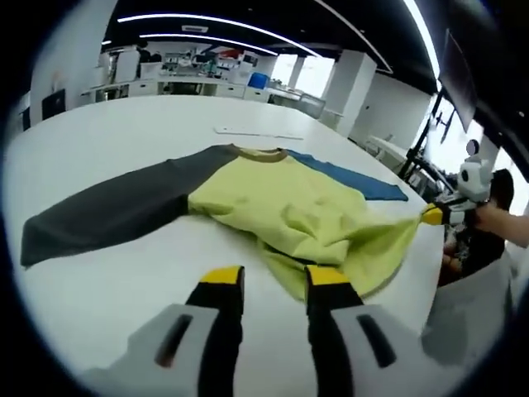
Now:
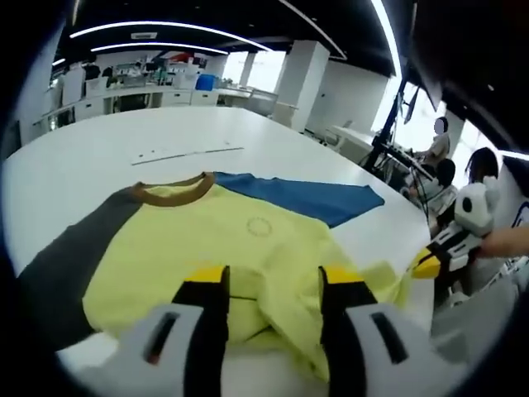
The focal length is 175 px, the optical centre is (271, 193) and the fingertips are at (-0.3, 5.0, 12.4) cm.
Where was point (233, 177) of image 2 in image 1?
[299, 155]
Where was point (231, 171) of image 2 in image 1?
[297, 151]
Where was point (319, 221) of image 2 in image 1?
[359, 192]
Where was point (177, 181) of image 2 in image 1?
[259, 149]
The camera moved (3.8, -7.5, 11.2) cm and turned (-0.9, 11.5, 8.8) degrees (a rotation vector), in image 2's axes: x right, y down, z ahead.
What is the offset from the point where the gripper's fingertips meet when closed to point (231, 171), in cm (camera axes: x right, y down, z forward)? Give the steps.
Same point in image 1: (297, 151)
Lens distortion: too large to triangulate
Estimated depth ≈ 34.1 cm
Right of the camera ≈ -8.1 cm
Down from the camera ≈ -4.4 cm
From the fingertips = (right, down, depth) - fingertips = (-8.1, -4.4, 34.1) - (-0.3, 5.0, 12.4) = (-7.8, -9.4, 21.7) cm
Between the fingers? no
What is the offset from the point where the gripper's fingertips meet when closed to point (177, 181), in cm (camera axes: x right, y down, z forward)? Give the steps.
Same point in image 1: (259, 149)
Lens distortion: too large to triangulate
Estimated depth ≈ 26.6 cm
Right of the camera ≈ -16.1 cm
Down from the camera ≈ -2.0 cm
From the fingertips = (right, down, depth) - fingertips = (-16.1, -2.0, 26.6) - (-0.3, 5.0, 12.4) = (-15.8, -7.0, 14.2) cm
Between the fingers? no
